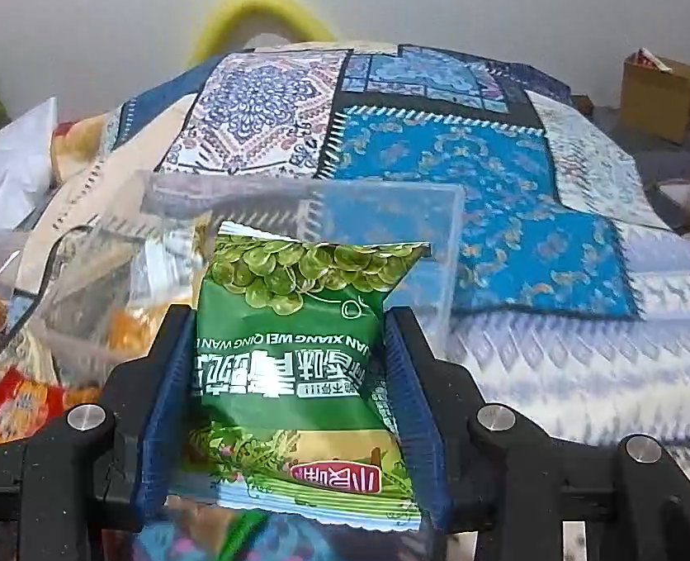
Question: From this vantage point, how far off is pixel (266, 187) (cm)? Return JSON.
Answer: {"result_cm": 44.2}

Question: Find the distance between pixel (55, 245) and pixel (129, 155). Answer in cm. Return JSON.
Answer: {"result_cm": 14.1}

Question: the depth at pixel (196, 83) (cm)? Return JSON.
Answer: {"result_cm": 57.7}

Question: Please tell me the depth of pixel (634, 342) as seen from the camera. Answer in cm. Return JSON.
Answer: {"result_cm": 30.8}

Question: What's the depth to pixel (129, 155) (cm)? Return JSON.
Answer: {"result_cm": 51.3}

